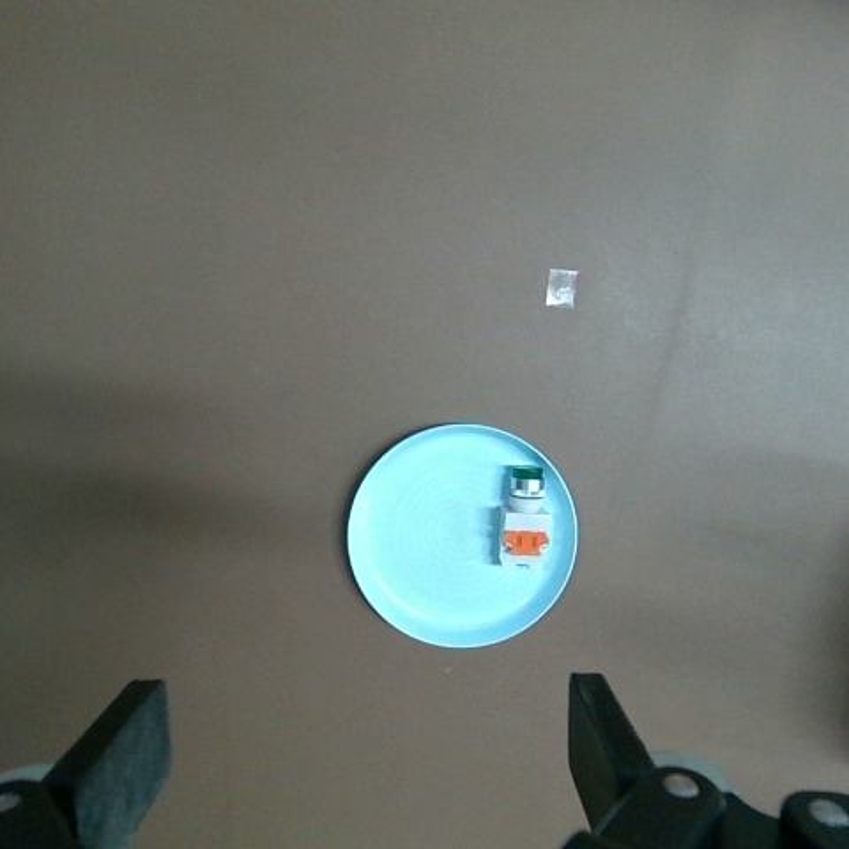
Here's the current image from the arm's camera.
> gripper has to go left to reach the light blue plate at (420, 549)?
No
> How far left/right, up/down and in/out from the fingertips is the small pale scrap at (559, 289)? Use inches.
Right: 4.8 in, up: 5.6 in, forward: 15.4 in
> Checking: how far is the light blue plate at (420, 549) from my camera right now? Use inches.
Approx. 22.2 in
